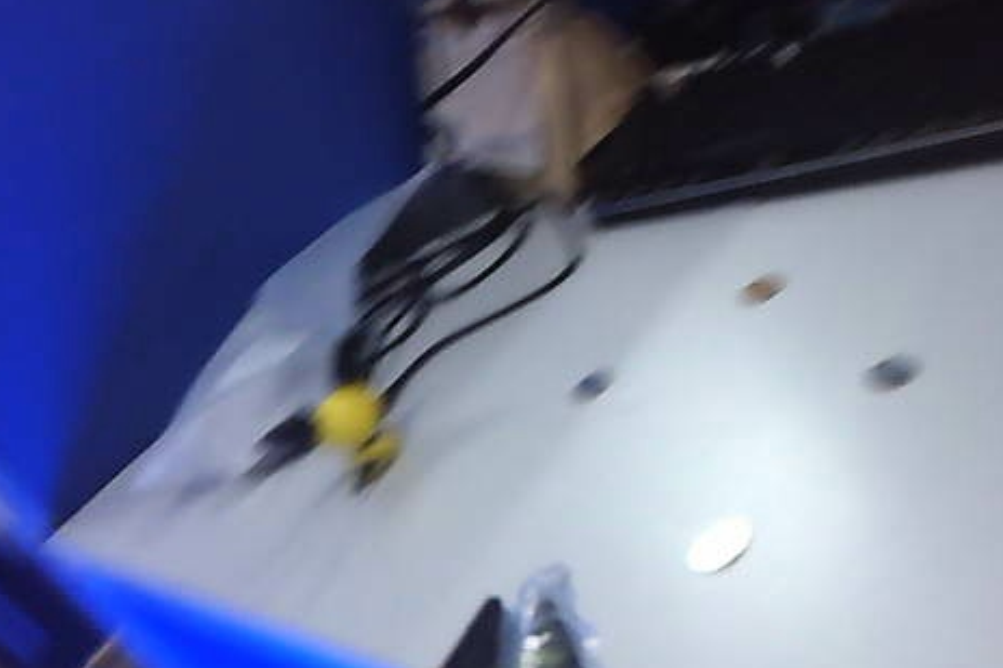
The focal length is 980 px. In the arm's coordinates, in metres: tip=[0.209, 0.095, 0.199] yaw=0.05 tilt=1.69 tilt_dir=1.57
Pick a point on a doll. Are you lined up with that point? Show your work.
Doll: pixel (349, 416)
Going straight down, the gripper lands: below the image
Error right in the image: about -0.197 m
Error up in the image: about 0.326 m
Image right, in the arm's axes = (cos(yaw), sin(yaw)) = (cos(0.05), sin(0.05)) = (0.999, 0.050)
Image up, in the arm's axes = (-sin(yaw), cos(yaw)) = (-0.050, 0.999)
Move = error right * image right + error up * image up = -0.197 * (0.999, 0.050) + 0.326 * (-0.050, 0.999) = (-0.213, 0.316) m
Goal = tip + move = (0.209, 0.095) + (-0.213, 0.316) = (-0.004, 0.411) m
Length of the move = sqrt((-0.213)^2 + 0.316^2) = 0.381 m
Lined up (within 0.02 m)? 0.381 >= 0.02, so no
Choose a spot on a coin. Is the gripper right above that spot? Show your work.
Coin: pixel (766, 288)
Going straight down, the gripper lands: below the image
Error right in the image: about 0.010 m
Error up in the image: about 0.367 m
Image right, in the arm's axes = (cos(yaw), sin(yaw)) = (cos(0.05), sin(0.05)) = (0.999, 0.050)
Image up, in the arm's axes = (-sin(yaw), cos(yaw)) = (-0.050, 0.999)
Move = error right * image right + error up * image up = 0.010 * (0.999, 0.050) + 0.367 * (-0.050, 0.999) = (-0.008, 0.367) m
Goal = tip + move = (0.209, 0.095) + (-0.008, 0.367) = (0.201, 0.462) m
Length of the move = sqrt((-0.008)^2 + 0.367^2) = 0.367 m
Lined up (within 0.02 m)? 0.367 >= 0.02, so no
